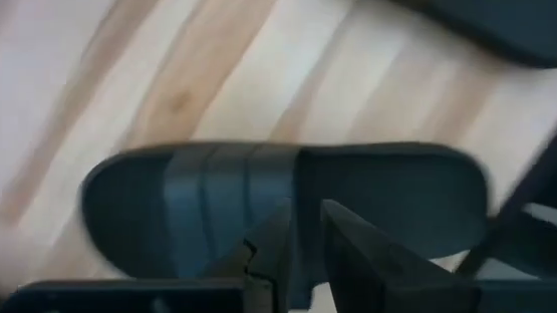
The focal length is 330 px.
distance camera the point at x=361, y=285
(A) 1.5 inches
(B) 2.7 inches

B

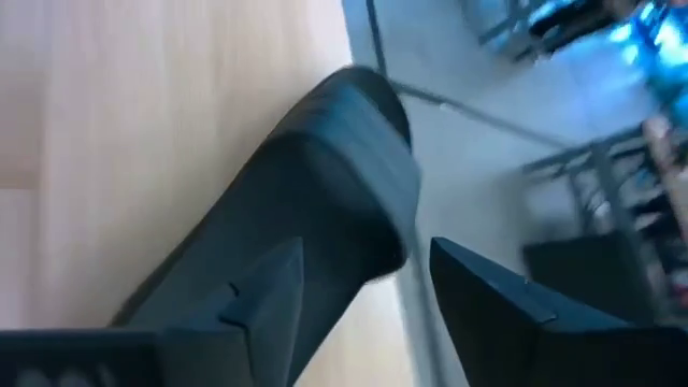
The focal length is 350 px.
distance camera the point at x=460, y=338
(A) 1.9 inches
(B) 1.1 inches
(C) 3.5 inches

C

